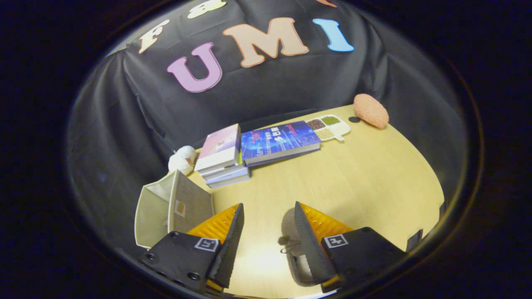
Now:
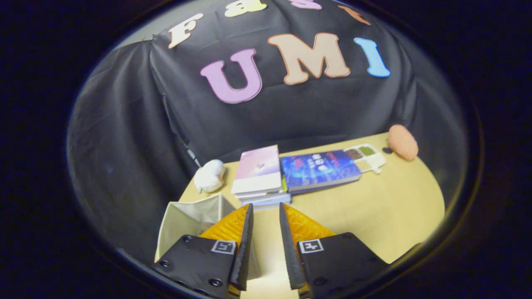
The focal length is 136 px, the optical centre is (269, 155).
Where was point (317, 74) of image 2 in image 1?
[273, 55]
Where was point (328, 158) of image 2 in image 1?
[286, 129]
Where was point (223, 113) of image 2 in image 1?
[190, 102]
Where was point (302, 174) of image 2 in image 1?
[257, 146]
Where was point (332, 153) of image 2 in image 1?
[291, 125]
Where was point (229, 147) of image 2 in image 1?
[202, 134]
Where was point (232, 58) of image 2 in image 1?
[192, 53]
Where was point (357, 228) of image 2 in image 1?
[320, 196]
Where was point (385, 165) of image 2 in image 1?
[350, 133]
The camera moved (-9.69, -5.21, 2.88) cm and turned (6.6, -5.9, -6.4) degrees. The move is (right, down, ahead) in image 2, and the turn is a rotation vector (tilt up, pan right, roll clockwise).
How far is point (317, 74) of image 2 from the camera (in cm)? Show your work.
Match in image 1: (273, 55)
Lens distortion: too large to triangulate
Estimated depth ≈ 52.7 cm
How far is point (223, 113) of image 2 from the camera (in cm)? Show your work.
Match in image 1: (190, 102)
Lens distortion: too large to triangulate
Estimated depth ≈ 71.2 cm
